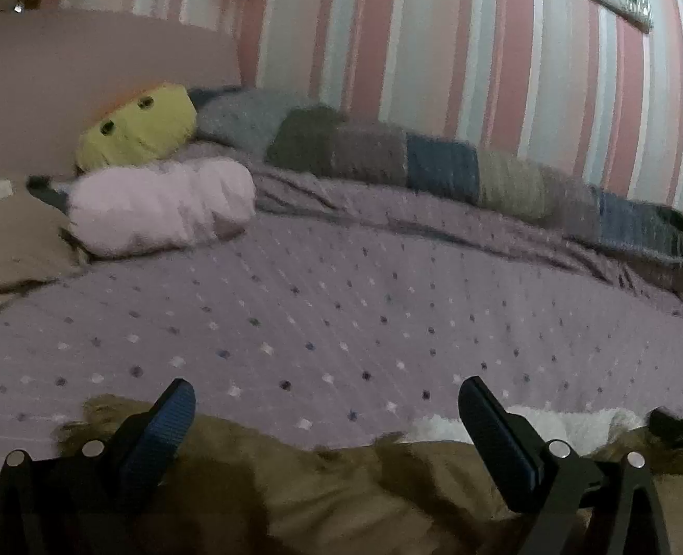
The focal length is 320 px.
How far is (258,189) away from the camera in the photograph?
61.6cm

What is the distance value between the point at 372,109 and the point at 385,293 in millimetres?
939

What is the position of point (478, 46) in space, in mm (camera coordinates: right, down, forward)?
(501, -833, 858)

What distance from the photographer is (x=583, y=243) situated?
0.588m

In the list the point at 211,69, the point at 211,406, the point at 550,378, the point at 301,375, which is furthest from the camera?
the point at 211,69

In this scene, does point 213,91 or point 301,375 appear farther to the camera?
point 213,91

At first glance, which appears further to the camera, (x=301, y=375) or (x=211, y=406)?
(x=301, y=375)

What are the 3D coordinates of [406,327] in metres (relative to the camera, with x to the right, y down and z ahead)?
(0.068, 0.052, 0.331)

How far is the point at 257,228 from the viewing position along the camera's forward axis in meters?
0.525

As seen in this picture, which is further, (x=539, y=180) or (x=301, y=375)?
(x=539, y=180)

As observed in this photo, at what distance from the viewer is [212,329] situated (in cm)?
27.3

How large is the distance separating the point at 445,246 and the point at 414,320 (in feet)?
0.867

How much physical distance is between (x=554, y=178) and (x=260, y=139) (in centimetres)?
69.6

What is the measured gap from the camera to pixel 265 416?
0.651 ft

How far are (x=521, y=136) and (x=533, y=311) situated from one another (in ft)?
2.885

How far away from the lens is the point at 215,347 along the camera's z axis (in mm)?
252

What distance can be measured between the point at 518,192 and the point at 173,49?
1.082 m

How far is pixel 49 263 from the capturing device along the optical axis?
29.1 cm

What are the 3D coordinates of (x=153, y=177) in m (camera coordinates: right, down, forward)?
(-0.266, -0.147, 0.391)

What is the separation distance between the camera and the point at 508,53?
83.6 cm

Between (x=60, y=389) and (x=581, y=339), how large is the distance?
58.6 cm

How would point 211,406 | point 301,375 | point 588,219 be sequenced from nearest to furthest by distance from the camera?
point 211,406, point 301,375, point 588,219

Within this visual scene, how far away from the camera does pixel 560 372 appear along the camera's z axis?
0.947ft
